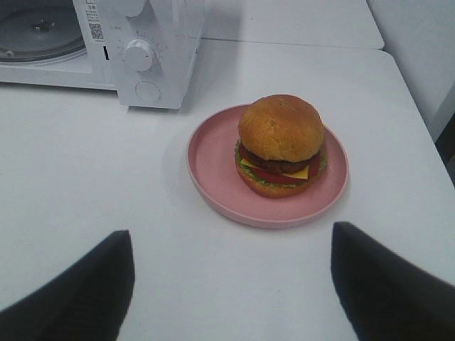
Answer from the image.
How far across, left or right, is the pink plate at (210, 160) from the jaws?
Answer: 1.7 centimetres left
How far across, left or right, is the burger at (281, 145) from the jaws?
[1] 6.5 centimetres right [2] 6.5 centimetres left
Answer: 1
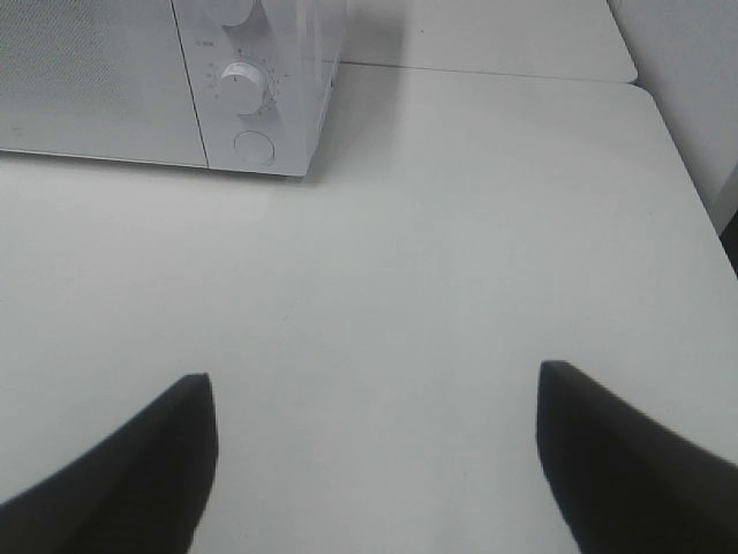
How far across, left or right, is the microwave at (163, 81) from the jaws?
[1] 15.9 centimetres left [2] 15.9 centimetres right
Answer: 1
